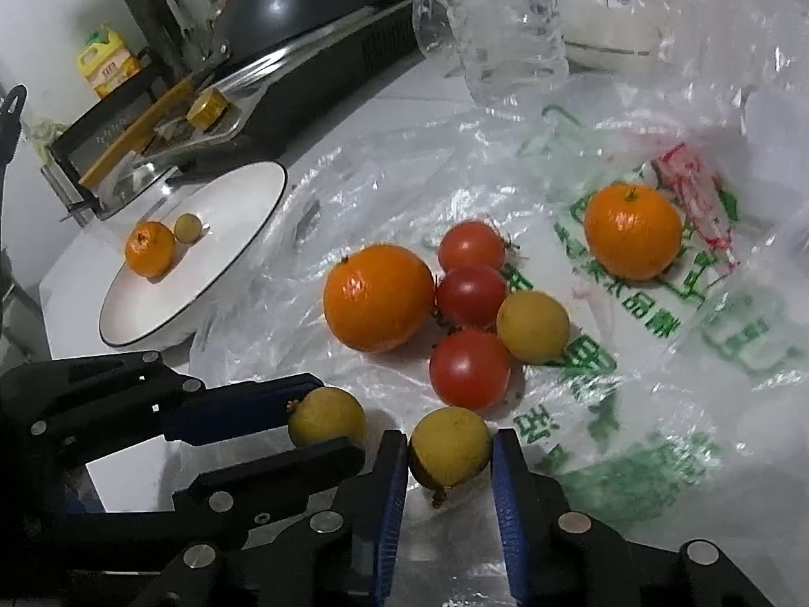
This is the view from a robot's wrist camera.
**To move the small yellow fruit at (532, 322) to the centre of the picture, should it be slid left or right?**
left

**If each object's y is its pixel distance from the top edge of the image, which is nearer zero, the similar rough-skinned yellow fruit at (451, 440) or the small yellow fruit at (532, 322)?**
the small yellow fruit

